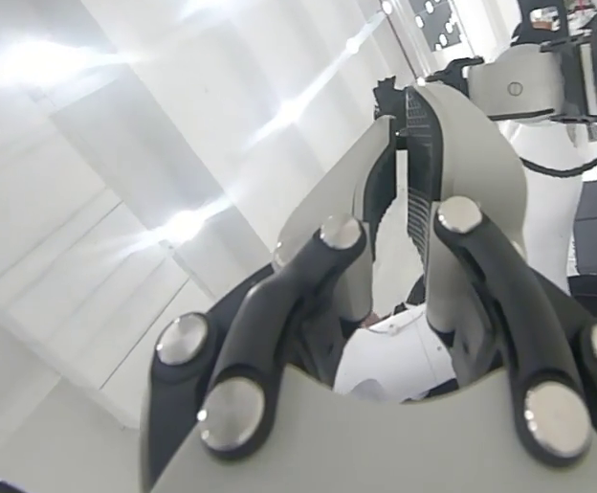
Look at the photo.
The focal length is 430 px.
**Range to pixel x=148, y=100?
[A] 4.9 metres
[B] 10.1 metres**
A

**What's the z-distance of pixel x=354, y=173 from the camera?**
0.1 metres.

**Which has the larger distance to the camera, pixel x=199, y=32 or pixel x=231, y=263?
[A] pixel x=231, y=263
[B] pixel x=199, y=32**
A

**What is the distance between the camera and pixel x=276, y=92?
[A] 3.0 metres
[B] 10.3 metres
[C] 5.6 metres
[D] 19.1 metres**
C

**How far back from the lens is pixel x=6, y=410?
[A] 2.9 metres
[B] 4.9 metres
[C] 8.2 metres
[D] 13.6 metres**
B

**Next, the distance between pixel x=276, y=92 and pixel x=148, y=100.
[A] 3.2 metres
[B] 13.6 metres
[C] 6.5 metres
[D] 1.5 metres**
D

